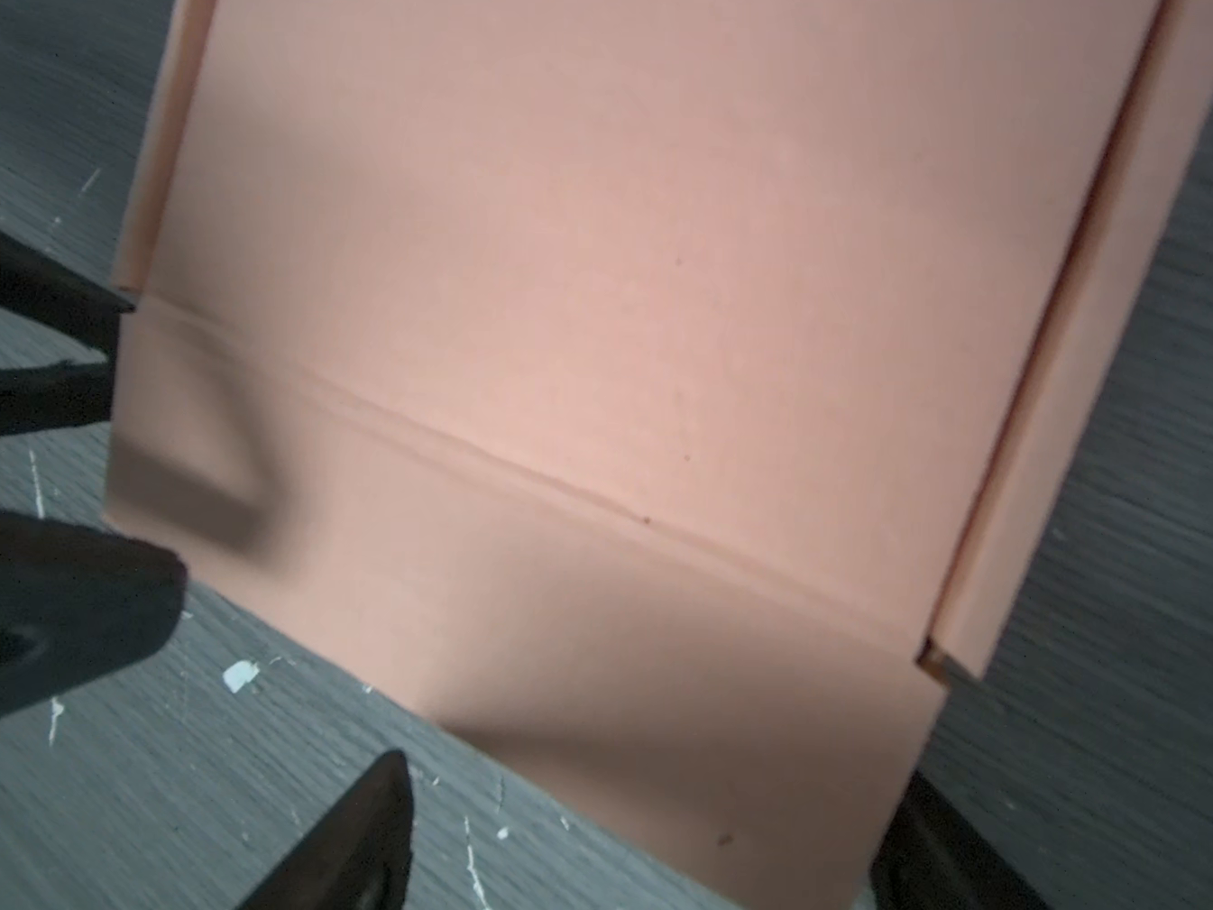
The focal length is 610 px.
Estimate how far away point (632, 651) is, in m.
0.081
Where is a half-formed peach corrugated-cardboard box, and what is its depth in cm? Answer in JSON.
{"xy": [646, 216], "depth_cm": 8.2}
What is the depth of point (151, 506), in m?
0.108
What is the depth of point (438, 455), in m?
0.090
